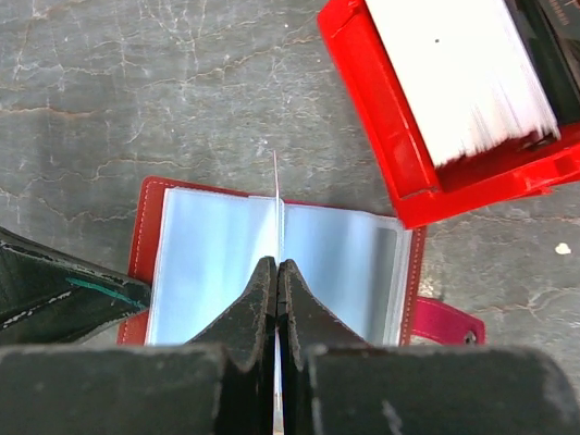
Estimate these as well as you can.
### Depth reading at pixel [494, 337]? (in m)
0.232m

### Range to pixel [63, 82]? (in m)
0.269m

### If I'm looking through this camera, how far away is pixel [214, 227]? (in m)
0.243m

### What's the camera depth reading for pixel [493, 184]? (in m)
0.169m

### Now determine: pixel [12, 201] or pixel [565, 298], which is farther from the camera?
Pixel [12, 201]

### Pixel [214, 227] from pixel [565, 298], distance? (in m)
0.195m

### How far is pixel [12, 201] away from pixel [279, 201]? (in m)
0.175m

### What's the depth of pixel [279, 201] in this frame? (in m)
0.244m

